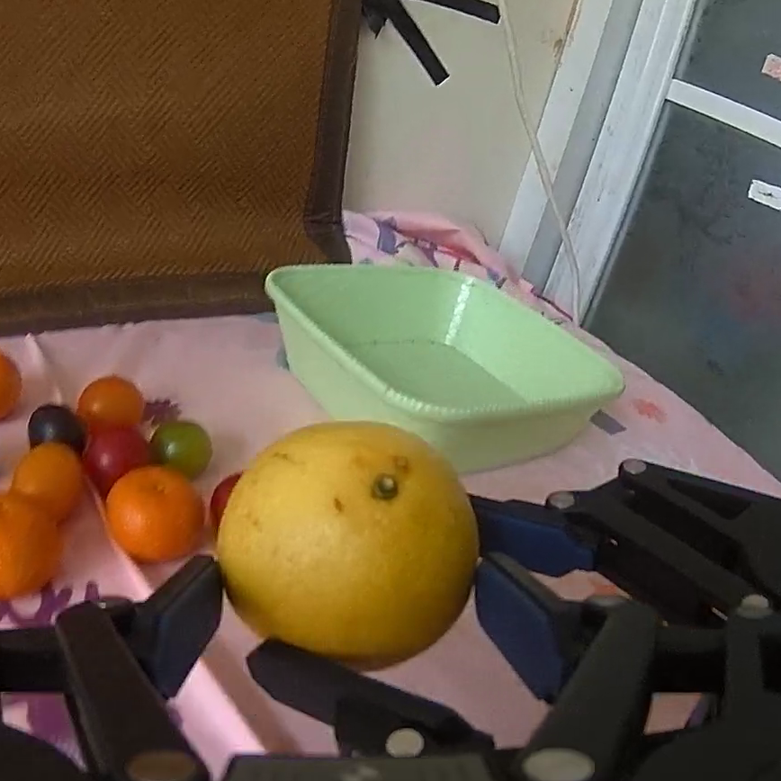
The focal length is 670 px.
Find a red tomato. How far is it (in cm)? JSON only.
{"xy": [116, 453], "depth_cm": 26.3}
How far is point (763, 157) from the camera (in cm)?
48.5
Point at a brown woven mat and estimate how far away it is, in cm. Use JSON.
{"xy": [98, 88], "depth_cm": 39.5}
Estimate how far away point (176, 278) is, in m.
0.455
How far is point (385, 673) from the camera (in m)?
0.228
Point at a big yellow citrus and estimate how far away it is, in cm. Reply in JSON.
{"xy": [347, 544], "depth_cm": 13.3}
